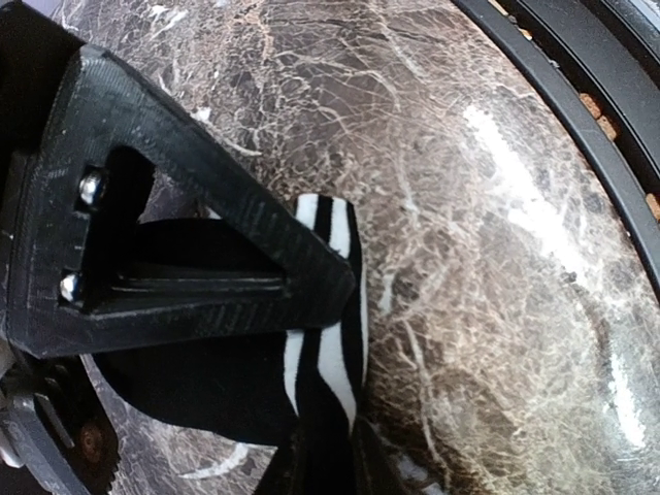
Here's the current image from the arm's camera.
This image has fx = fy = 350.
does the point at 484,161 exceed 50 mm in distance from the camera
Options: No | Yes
Yes
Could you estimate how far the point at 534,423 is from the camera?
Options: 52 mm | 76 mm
76 mm
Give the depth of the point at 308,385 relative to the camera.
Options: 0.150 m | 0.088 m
0.088 m
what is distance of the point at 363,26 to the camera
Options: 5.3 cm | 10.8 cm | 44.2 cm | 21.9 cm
10.8 cm
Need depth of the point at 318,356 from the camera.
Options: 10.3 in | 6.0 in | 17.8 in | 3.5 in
3.5 in
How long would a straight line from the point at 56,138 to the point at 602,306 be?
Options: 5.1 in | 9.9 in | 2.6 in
5.1 in
